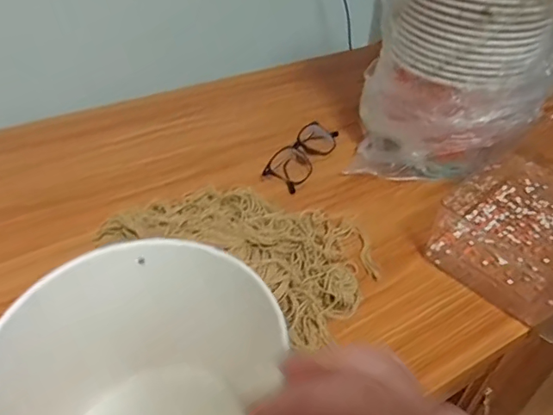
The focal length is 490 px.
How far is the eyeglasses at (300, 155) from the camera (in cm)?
62.3
